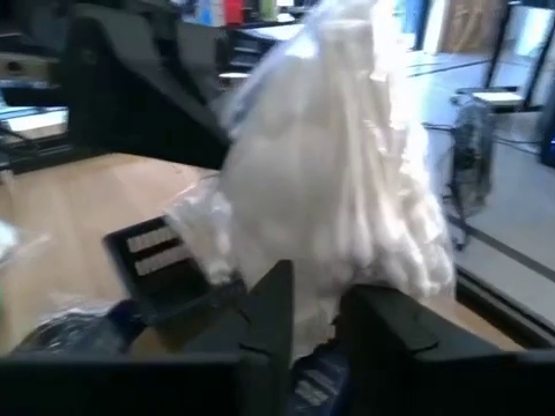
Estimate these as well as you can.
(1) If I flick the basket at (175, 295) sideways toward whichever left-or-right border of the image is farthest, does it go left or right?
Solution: right
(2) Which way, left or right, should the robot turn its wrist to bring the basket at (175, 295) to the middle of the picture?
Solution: left
